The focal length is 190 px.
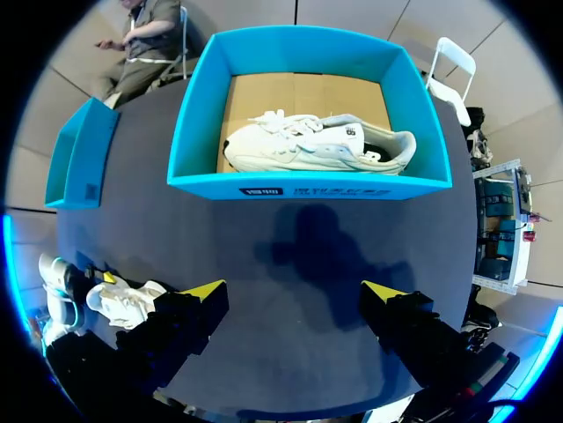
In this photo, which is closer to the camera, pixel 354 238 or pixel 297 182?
pixel 297 182

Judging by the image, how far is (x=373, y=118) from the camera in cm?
32.9

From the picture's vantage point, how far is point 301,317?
31.1 cm

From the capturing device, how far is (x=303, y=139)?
22.1 centimetres

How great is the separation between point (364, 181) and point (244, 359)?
407mm

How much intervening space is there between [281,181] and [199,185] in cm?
9.7

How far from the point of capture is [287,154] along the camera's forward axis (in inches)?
9.37

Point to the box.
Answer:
[308,185]

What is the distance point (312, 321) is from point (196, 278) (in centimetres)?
23.7

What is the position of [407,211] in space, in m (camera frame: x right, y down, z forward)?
(0.231, -0.011, 0.326)

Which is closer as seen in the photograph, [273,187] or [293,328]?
[273,187]

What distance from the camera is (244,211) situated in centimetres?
31.7

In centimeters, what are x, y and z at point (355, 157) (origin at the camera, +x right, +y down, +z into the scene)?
(7.7, -7.4, 21.4)

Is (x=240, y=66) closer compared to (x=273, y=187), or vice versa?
(x=273, y=187)

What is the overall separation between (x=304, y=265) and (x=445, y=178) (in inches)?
10.70

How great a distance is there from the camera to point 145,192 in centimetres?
31.1

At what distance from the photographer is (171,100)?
324mm

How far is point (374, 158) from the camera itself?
282 mm
